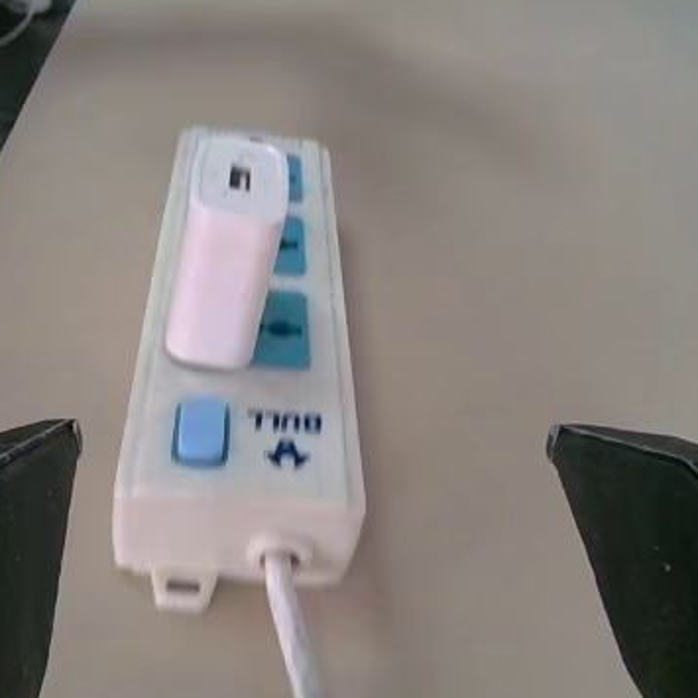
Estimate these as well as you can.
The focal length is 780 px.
Pushing the switch near (203, 433) leftward: does that bring it nearer the image centre?
no
Zoomed in at the top of this image and scrolling down, which of the switch near (203, 433) or the white charger near (232, 252) comes into view first?
the white charger
